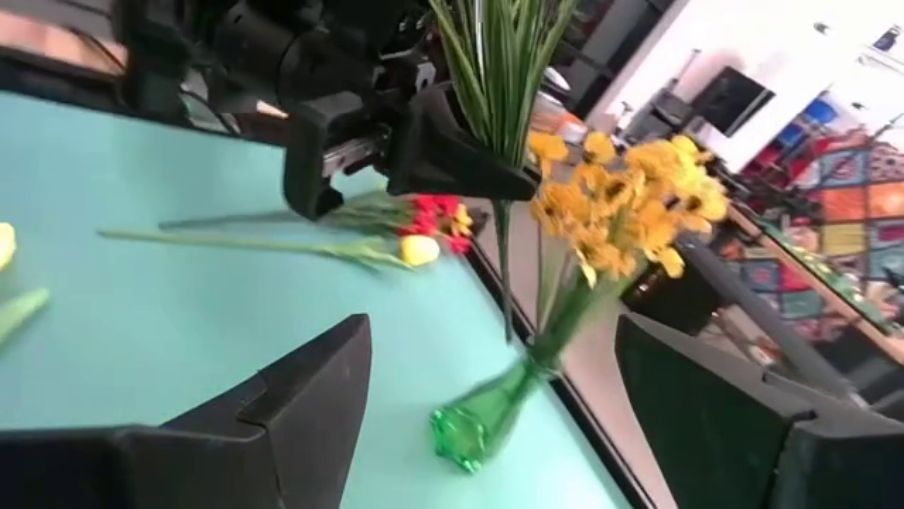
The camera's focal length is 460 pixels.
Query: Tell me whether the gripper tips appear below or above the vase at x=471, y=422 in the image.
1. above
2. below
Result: 1
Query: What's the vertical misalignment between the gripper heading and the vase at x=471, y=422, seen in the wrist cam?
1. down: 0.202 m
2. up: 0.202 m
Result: 1
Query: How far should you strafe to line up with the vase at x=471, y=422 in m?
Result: Left: 0.002 m
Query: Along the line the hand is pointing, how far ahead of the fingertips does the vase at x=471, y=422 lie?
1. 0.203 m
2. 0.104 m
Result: 1
